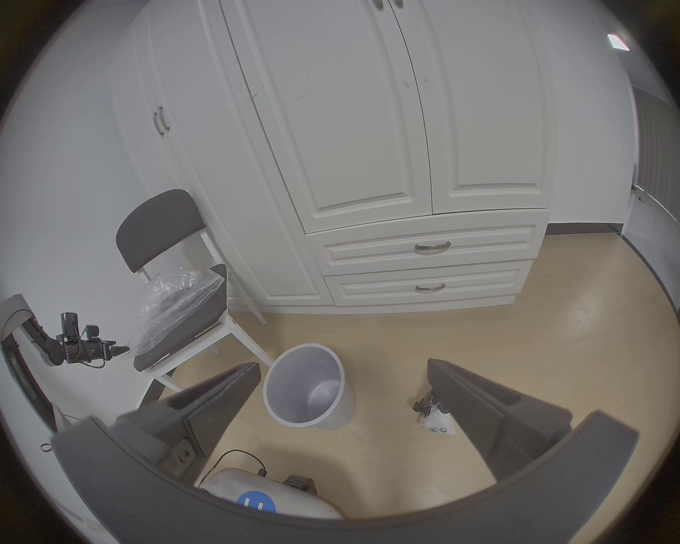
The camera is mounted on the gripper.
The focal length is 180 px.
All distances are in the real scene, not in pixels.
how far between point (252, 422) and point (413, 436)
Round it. 58cm
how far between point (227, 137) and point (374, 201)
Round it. 49cm
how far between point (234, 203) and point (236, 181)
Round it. 9cm
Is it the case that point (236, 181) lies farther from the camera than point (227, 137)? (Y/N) Y
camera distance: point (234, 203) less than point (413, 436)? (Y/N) N
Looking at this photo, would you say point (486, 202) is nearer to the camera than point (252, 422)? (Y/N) Y
